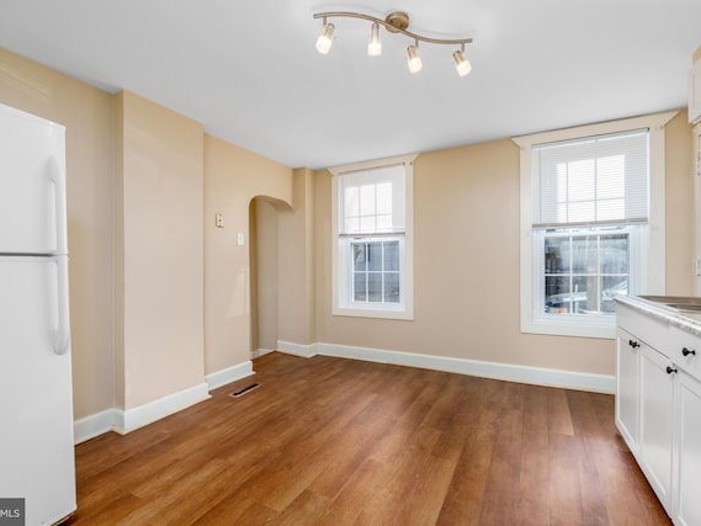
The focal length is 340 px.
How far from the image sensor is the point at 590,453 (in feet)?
7.26

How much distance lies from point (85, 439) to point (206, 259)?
166 centimetres

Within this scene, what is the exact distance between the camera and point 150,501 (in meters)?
1.69

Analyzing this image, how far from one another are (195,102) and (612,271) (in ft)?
13.0

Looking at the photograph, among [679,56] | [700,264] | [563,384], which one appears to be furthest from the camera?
[563,384]

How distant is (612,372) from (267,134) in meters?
3.94

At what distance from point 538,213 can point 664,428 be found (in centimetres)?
222

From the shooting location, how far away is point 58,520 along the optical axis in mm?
1476

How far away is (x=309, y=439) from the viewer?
2354 mm

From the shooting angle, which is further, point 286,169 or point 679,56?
point 286,169

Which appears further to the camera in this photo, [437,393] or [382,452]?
[437,393]

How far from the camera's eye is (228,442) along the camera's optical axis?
7.48 ft

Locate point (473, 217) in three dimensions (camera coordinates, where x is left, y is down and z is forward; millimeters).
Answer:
(-1326, -495, 3743)

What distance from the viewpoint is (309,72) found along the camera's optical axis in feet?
7.43

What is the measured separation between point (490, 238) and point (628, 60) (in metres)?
1.77

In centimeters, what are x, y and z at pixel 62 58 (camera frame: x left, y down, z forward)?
(183, -130, 205)

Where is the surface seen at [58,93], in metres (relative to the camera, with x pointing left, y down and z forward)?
(1.98, -1.15, 2.19)

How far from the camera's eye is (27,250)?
139 centimetres

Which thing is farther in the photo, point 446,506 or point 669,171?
point 669,171

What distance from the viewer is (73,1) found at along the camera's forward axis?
1606 mm

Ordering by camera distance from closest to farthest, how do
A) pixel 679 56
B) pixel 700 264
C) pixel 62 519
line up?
pixel 62 519, pixel 679 56, pixel 700 264

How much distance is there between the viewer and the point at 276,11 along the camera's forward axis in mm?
1724

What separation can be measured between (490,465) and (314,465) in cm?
106
